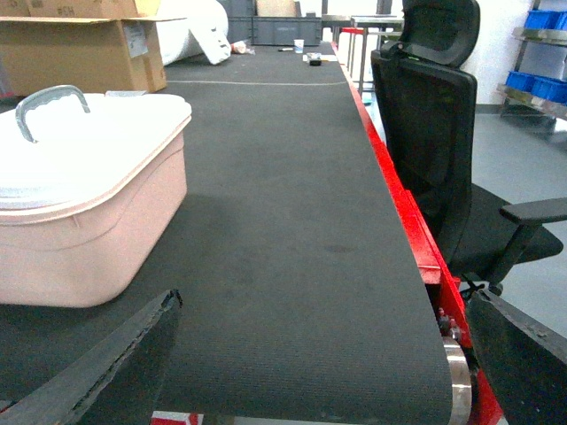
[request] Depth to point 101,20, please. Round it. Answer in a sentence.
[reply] Along the camera's viewing axis, point 101,20 is 101 cm out.
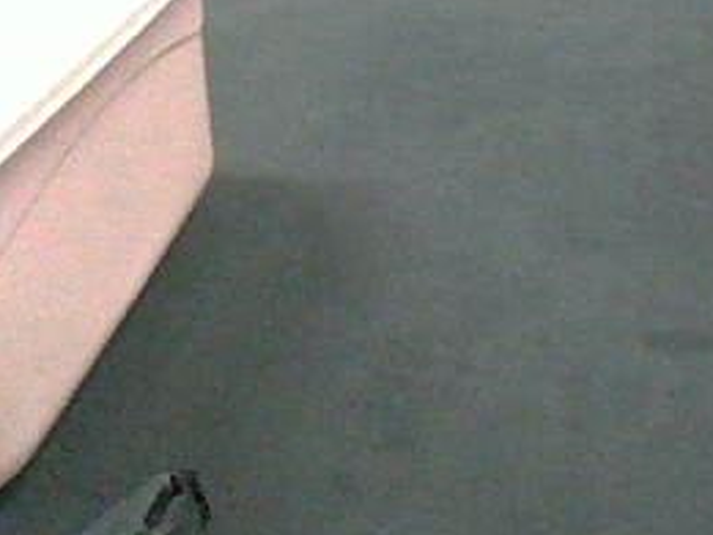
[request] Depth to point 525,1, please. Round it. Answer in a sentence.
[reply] Along the camera's viewing axis, point 525,1 is 87 cm out.
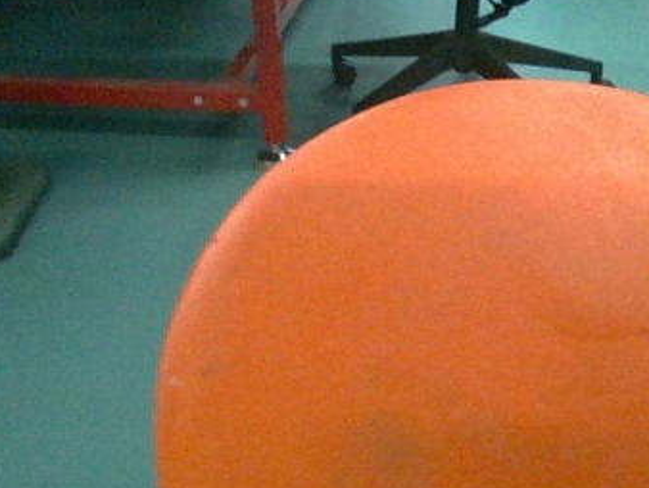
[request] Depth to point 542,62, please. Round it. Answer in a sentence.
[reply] Along the camera's viewing axis, point 542,62 is 167 cm out.
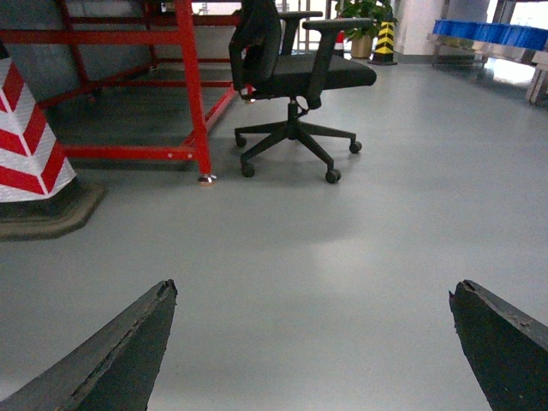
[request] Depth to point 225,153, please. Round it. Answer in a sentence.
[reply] Along the camera's viewing axis, point 225,153 is 172 cm out.
